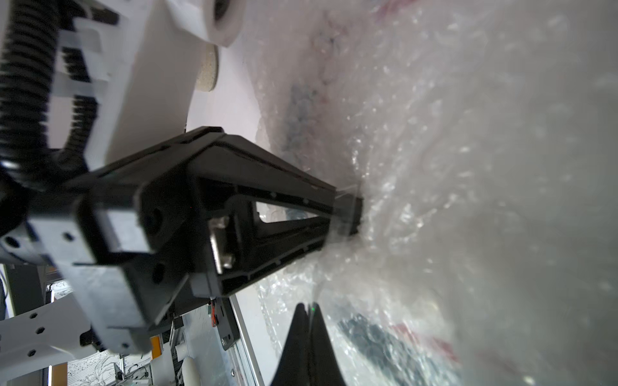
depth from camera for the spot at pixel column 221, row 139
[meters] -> Around 0.11 meters.
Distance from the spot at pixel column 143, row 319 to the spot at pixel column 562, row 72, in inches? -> It's about 6 inches.
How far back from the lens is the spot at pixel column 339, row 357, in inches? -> I'd say 6 inches.
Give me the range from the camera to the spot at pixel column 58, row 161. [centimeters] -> Around 7 centimeters.
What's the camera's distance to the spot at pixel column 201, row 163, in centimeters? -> Roughly 9 centimeters.
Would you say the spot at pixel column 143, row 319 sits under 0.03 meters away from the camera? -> No.
